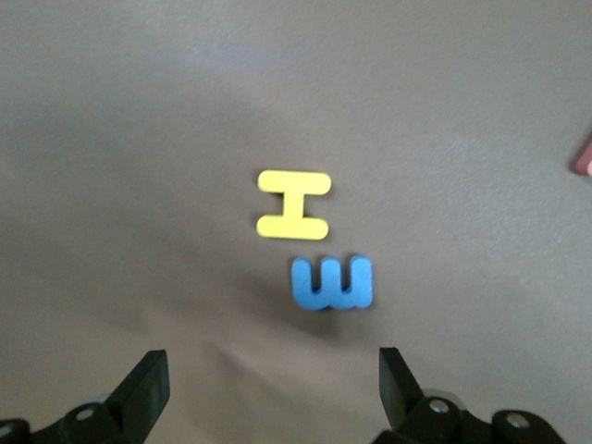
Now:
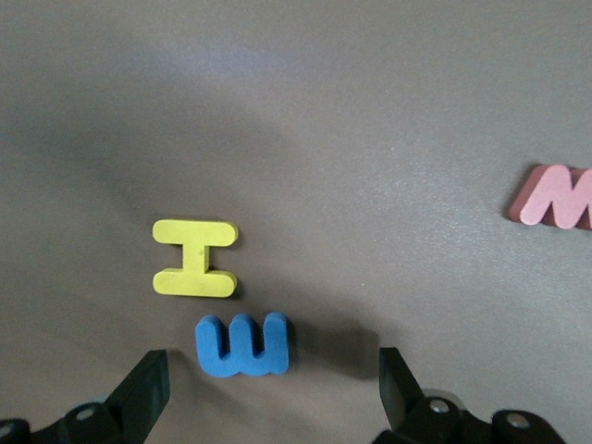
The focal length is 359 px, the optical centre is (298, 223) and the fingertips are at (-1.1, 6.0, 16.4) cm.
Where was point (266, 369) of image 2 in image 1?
[352, 303]
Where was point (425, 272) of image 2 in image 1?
[494, 220]
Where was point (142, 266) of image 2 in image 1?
[247, 212]
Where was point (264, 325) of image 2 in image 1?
[352, 265]
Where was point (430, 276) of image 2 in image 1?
[499, 223]
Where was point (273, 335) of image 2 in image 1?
[359, 274]
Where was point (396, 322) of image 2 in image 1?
[465, 266]
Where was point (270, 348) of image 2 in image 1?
[356, 285]
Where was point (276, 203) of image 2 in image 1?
[363, 158]
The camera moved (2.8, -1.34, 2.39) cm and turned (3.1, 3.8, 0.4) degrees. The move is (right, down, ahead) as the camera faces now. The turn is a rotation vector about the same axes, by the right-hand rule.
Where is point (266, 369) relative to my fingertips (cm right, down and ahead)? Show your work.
In image 1: (352, 303)
Lens distortion: small
Without the rotation = (352, 303) rotated by (-3.1, -3.8, -0.4) degrees = (329, 323)
Disparity in x = 329 - 266 = 63 px
Pixels from centre = 329 - 298 = 31 px
Depth = (focal length * move right - pixels from centre * move ahead) / disparity = (359 * 2.8 - 31 * 2.39) / 63 = (1005.2 - 74.09) / 63 = 931.11 / 63 = 14.8 cm
Right of the camera = (x - centre x) * depth / focal length = (266 - 298) * 14.8 / 359 = -1.3 cm
Down from the camera = (y - centre y) * depth / focal length = (369 - 223) * 14.8 / 359 = 6.0 cm
Offset = (right, down, depth) - fingertips = (-1.3, 6.0, 14.8) - (-1.1, 6.0, 16.4) = (-0.2, 0.0, -1.6) cm
Between the fingers? yes
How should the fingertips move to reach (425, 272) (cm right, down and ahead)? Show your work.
In image 1: (494, 220)
Lens distortion: small
Without the rotation = (494, 220) rotated by (-3.1, -3.8, -0.4) degrees = (464, 238)
Disparity in x = 464 - 425 = 39 px
Pixels from centre = 464 - 298 = 166 px
Depth = (focal length * move right - pixels from centre * move ahead) / disparity = (359 * 2.8 - 166 * 2.39) / 39 = (1005.2 - 396.74) / 39 = 608.46 / 39 = 15.6 cm
Right of the camera = (x - centre x) * depth / focal length = (425 - 298) * 15.6 / 359 = 5.5 cm
Down from the camera = (y - centre y) * depth / focal length = (272 - 223) * 15.6 / 359 = 2.1 cm
Offset = (right, down, depth) - fingertips = (5.5, 2.1, 15.6) - (-1.1, 6.0, 16.4) = (6.6, -3.9, -0.8) cm
Between the fingers? no
